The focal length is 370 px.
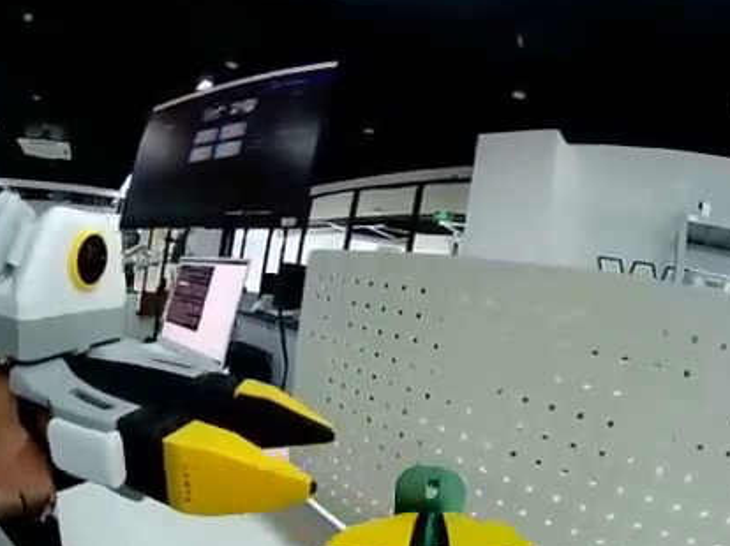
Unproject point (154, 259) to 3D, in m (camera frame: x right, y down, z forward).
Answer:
(-2.550, -0.261, 4.006)

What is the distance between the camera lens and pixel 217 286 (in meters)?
0.817

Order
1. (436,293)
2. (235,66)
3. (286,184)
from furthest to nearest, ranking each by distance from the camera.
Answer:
(235,66) > (286,184) > (436,293)

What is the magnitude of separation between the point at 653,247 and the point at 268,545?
279.6 centimetres

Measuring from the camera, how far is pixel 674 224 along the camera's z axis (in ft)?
6.451

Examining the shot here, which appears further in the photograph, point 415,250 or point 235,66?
point 415,250

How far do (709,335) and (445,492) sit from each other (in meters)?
0.228

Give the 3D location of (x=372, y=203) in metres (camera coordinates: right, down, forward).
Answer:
(0.089, -0.915, 4.846)

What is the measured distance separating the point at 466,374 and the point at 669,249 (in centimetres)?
261.2

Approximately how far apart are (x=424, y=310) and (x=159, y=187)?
769 mm

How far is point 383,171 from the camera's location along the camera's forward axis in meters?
4.449

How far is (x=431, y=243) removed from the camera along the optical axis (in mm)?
4060

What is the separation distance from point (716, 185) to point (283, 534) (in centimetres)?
310.8

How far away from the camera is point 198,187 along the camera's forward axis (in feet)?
2.471

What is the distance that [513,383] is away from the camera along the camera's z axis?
288 mm

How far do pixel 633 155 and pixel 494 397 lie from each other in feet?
9.617

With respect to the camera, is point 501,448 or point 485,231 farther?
point 485,231

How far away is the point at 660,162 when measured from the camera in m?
2.086

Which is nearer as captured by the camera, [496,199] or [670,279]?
[670,279]

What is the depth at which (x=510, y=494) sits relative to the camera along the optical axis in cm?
26.9

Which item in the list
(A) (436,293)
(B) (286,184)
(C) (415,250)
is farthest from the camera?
(C) (415,250)

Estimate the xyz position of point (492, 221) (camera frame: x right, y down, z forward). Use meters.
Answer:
(0.991, -0.434, 2.820)

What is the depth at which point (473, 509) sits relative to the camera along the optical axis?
0.291 metres
